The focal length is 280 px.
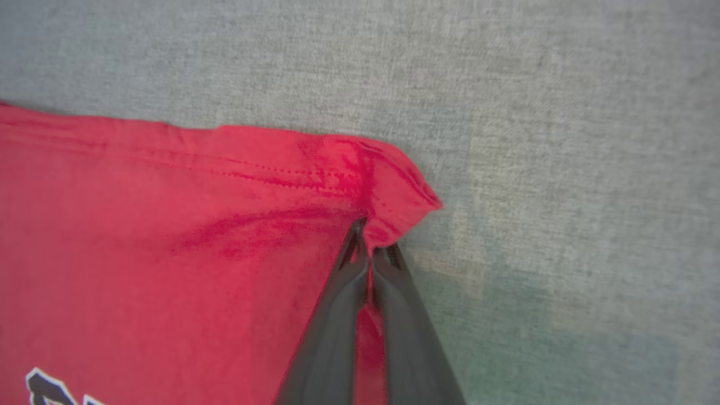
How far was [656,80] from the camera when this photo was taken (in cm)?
6.3

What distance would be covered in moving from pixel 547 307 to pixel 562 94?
0.191 feet

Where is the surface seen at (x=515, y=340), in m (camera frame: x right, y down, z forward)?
(0.046, 0.041, 0.081)

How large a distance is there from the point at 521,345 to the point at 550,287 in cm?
2.0

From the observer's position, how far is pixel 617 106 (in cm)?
6.6

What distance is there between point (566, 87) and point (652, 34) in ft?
0.075

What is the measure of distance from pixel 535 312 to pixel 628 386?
33mm

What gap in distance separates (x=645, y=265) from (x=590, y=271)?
13 mm

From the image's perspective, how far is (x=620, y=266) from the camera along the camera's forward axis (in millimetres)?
71

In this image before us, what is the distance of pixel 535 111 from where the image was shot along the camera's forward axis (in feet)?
0.237

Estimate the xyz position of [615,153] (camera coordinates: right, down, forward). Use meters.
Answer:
(0.065, -0.012, 0.068)

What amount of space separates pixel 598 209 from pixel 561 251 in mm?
14

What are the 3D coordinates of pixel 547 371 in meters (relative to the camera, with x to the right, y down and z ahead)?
(0.055, 0.050, 0.079)

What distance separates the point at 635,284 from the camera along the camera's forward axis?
0.233ft

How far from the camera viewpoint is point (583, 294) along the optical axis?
0.075m

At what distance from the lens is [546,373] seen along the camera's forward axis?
0.079 metres

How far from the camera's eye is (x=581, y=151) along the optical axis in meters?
0.070

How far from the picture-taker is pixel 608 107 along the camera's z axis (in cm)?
6.6
